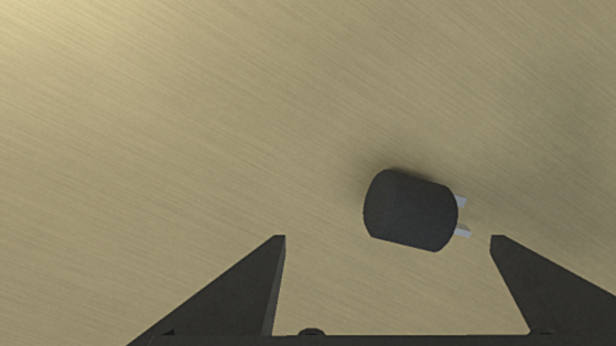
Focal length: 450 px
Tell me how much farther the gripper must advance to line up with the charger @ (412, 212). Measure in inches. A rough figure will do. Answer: 5 in.
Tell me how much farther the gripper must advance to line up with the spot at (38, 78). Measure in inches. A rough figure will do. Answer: 5 in.
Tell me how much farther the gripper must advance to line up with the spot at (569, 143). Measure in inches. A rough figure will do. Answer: 7 in.
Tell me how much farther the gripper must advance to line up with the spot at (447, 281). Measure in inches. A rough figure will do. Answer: 7 in.
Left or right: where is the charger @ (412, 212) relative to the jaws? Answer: Right.
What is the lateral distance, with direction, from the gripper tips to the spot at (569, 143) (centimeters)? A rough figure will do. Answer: Right by 14 cm.
